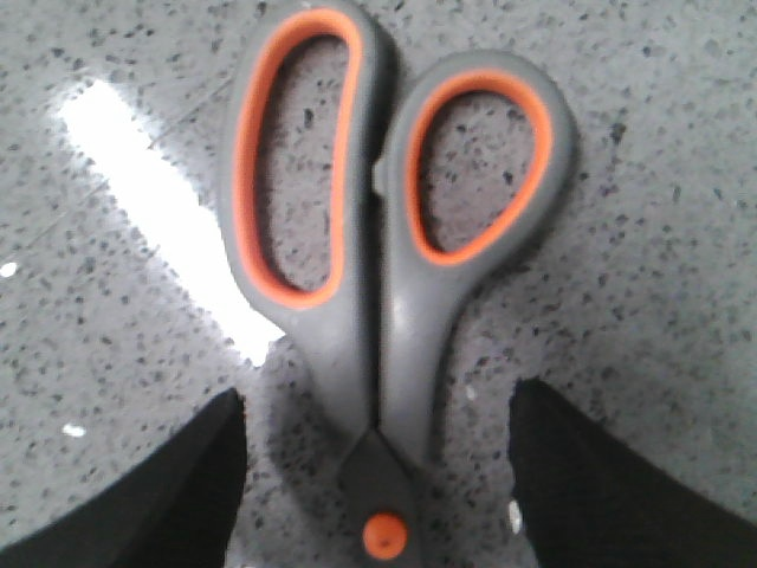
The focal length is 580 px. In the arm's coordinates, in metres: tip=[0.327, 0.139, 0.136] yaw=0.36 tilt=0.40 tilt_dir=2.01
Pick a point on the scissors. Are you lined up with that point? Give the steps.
Scissors: at (371, 357)
Where the gripper would land: (387, 415)
Error right in the picture ≈ -0.003 m
Error up in the picture ≈ 0.013 m
Picture right, in the arm's axes = (cos(yaw), sin(yaw)) = (cos(0.36), sin(0.36)) = (0.936, 0.352)
Picture up, in the arm's axes = (-sin(yaw), cos(yaw)) = (-0.352, 0.936)
Move = error right · picture right + error up · picture up = -0.003 · (0.936, 0.352) + 0.013 · (-0.352, 0.936) = (-0.007, 0.011) m
New position = tip + move = (0.327, 0.139) + (-0.007, 0.011) = (0.320, 0.150) m
Distance to move = √((-0.007)² + 0.011²) = 0.013 m
Lined up (within 0.02 m)? 0.013 < 0.02, so yes
